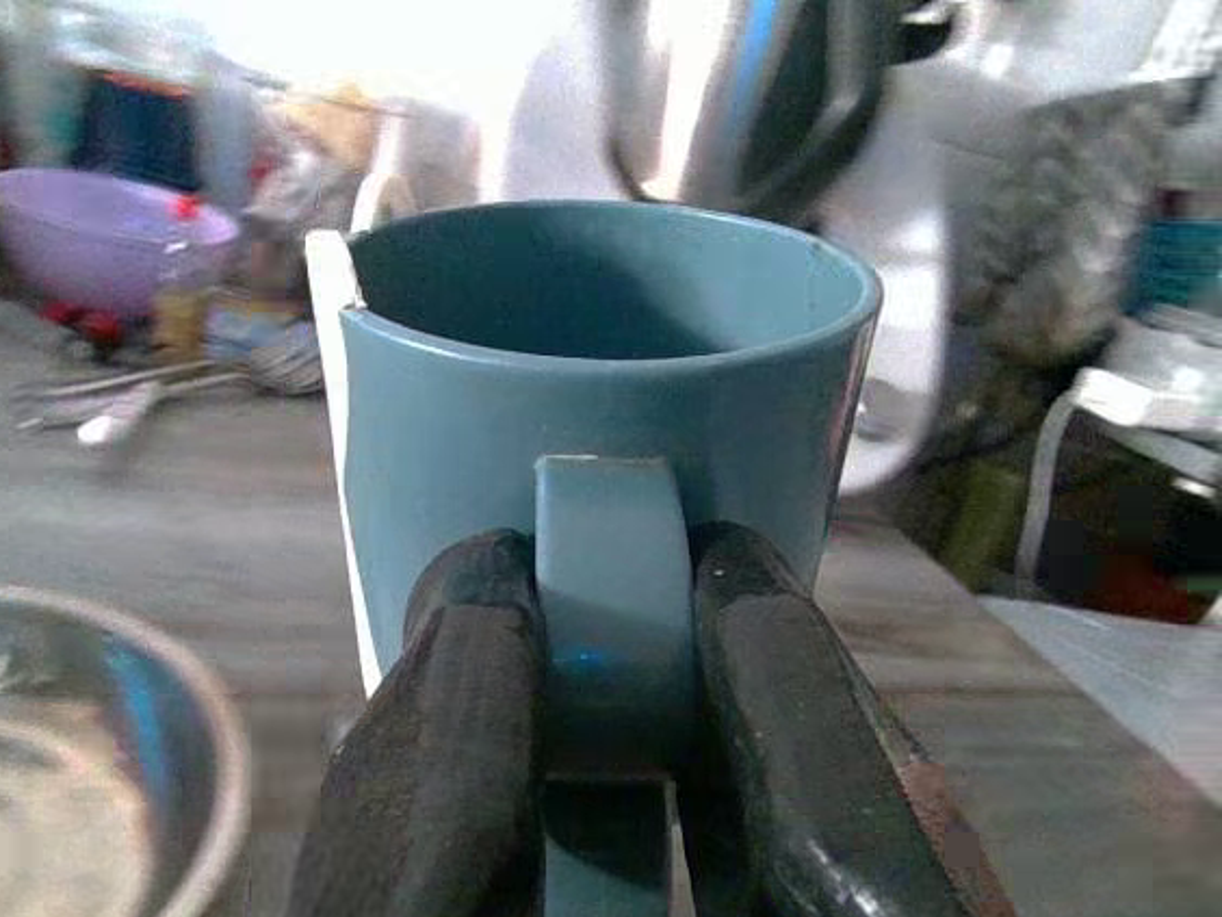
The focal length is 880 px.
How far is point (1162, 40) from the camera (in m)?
0.730
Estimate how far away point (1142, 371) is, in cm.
61.0
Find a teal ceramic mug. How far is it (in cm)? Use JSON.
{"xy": [594, 378], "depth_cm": 8.7}
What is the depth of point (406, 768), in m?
0.059
